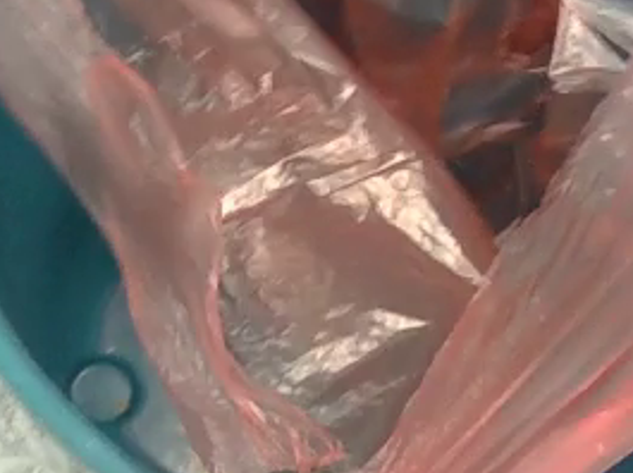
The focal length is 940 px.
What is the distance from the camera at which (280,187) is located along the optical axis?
0.721 feet

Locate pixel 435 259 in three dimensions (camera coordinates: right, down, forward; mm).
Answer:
(28, 6, 221)

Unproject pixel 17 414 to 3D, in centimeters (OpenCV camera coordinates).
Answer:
(-15.0, 9.0, 46.3)

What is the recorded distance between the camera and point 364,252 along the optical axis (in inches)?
8.63

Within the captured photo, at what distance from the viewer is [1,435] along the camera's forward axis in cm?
45.7

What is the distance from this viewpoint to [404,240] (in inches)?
8.70

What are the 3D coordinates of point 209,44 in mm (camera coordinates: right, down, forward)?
(-25, -44, 228)

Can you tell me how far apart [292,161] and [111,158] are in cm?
4.1

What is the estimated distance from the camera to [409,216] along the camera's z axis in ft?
0.73

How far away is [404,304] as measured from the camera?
0.22m

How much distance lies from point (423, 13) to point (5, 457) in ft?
0.96

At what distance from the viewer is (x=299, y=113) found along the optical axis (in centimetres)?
22.7

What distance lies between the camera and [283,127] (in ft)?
0.74

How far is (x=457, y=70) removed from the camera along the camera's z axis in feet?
1.09
